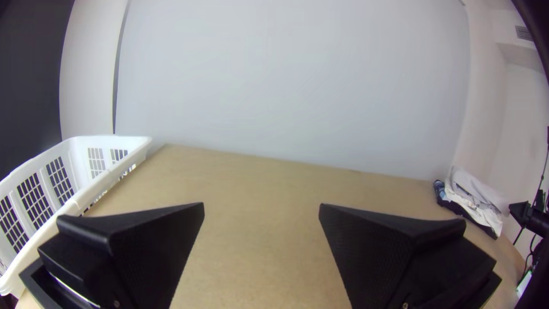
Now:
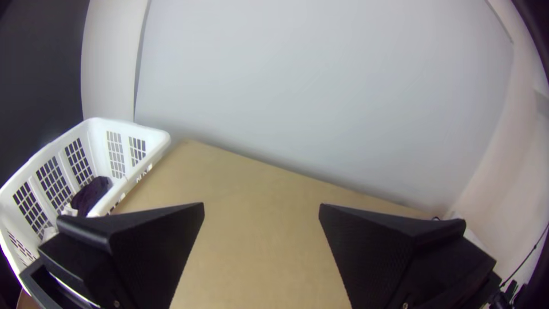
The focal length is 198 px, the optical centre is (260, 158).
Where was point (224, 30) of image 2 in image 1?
[196, 40]
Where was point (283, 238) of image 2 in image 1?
[290, 214]
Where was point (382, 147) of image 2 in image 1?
[366, 128]
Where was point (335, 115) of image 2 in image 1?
[313, 104]
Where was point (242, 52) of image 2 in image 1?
[216, 58]
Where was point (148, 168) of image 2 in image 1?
[132, 167]
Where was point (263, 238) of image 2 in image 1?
[267, 216]
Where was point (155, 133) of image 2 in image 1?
[136, 138]
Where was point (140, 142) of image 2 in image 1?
[122, 152]
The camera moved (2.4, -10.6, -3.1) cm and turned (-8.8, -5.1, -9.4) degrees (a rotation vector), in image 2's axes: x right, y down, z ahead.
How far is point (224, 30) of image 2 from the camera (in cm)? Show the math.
Same point in image 1: (196, 40)
Lens distortion: too large to triangulate
Depth ≈ 58.7 cm
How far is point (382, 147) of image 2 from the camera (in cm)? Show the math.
Same point in image 1: (366, 128)
Lens distortion: too large to triangulate
Depth ≈ 68.1 cm
